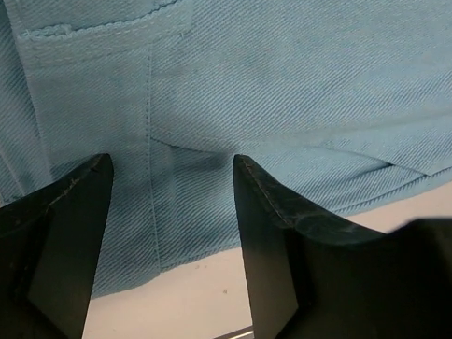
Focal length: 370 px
Q: What is the projected distance from the fingertips to the cloth at (174, 34) along the approach direction in cm?
A: 2.0 centimeters.
